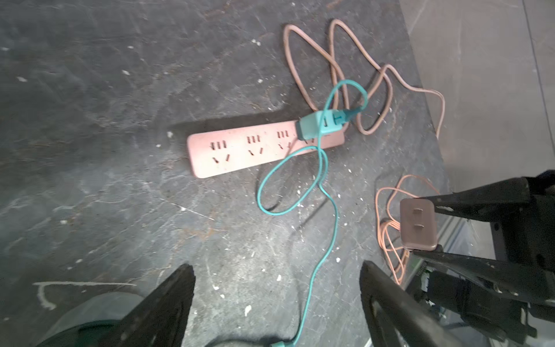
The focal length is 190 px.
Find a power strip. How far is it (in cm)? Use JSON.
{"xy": [222, 151], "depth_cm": 21.1}
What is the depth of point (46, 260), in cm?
16.0
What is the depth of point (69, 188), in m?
0.170
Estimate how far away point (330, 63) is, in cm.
34.2
